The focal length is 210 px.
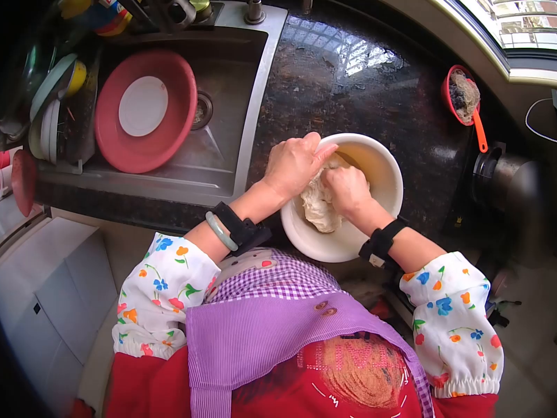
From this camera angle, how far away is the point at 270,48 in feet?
1.09

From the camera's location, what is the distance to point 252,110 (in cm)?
37.4

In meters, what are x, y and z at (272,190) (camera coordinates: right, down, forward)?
(-0.008, -0.025, 0.289)

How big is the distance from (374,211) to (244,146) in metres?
0.27

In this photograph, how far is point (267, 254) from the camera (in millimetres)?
401

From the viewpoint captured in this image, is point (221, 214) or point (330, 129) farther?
point (330, 129)

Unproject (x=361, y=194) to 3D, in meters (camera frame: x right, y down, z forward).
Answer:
(0.137, -0.024, 0.335)

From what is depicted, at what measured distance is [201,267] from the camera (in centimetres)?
24.4

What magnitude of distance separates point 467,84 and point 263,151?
1.765ft

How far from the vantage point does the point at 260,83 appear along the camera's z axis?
0.36 m

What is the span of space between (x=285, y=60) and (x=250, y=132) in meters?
0.16

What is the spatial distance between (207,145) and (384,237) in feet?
1.69

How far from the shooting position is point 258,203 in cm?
27.9

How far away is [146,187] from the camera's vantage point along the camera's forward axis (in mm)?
414

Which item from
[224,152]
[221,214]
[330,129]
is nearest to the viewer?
[221,214]

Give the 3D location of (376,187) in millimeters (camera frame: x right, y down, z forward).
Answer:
(199, -43, 401)

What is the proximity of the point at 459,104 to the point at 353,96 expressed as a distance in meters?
0.29

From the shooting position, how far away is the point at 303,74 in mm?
355

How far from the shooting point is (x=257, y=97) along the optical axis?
0.37m

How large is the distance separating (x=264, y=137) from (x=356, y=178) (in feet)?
0.61

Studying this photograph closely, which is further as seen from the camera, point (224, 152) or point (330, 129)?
point (224, 152)

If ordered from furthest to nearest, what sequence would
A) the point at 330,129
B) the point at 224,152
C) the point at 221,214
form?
the point at 224,152
the point at 330,129
the point at 221,214

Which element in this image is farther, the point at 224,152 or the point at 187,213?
the point at 224,152
